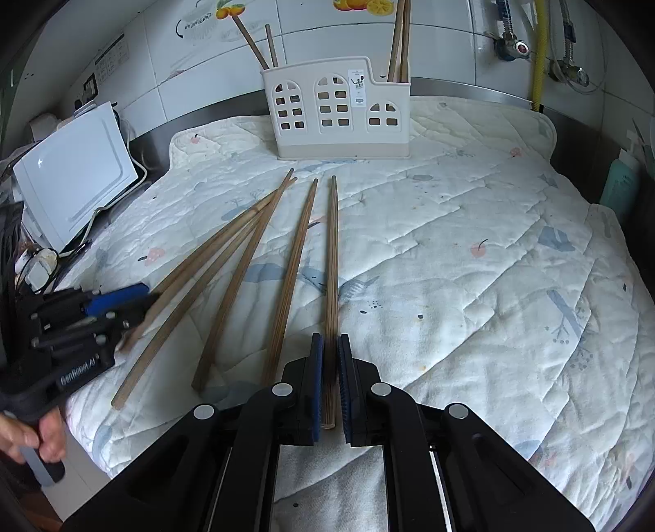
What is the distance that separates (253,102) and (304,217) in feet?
1.122

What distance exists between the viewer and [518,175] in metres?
0.253

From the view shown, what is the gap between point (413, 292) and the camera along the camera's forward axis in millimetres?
144

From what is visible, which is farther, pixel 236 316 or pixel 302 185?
pixel 302 185

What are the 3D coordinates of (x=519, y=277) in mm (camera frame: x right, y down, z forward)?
(134, -1, 139)

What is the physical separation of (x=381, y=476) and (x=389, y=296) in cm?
9.8

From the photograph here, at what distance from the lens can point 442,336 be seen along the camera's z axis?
121 millimetres

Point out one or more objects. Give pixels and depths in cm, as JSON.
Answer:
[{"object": "holder", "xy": [336, 119], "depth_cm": 27.7}]

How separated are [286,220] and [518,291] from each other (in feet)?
0.633

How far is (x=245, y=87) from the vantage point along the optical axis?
370mm

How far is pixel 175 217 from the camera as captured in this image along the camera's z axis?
0.863ft

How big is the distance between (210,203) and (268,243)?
0.133 metres

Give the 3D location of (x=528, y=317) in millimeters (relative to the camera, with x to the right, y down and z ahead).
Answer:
(123, 24, 116)

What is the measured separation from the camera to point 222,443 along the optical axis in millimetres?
63

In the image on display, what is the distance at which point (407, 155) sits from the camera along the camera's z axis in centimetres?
29.7

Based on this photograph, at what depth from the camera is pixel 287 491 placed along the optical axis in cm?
7.7

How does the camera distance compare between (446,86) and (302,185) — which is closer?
(302,185)

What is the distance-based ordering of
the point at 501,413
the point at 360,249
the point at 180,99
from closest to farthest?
the point at 501,413 → the point at 360,249 → the point at 180,99
